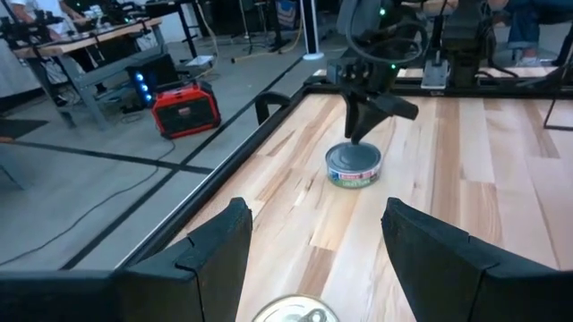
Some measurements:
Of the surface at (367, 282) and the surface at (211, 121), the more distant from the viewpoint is the surface at (211, 121).
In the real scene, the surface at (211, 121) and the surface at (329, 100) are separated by 212.5 cm, point to point.
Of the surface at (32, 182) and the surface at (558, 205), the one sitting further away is the surface at (32, 182).
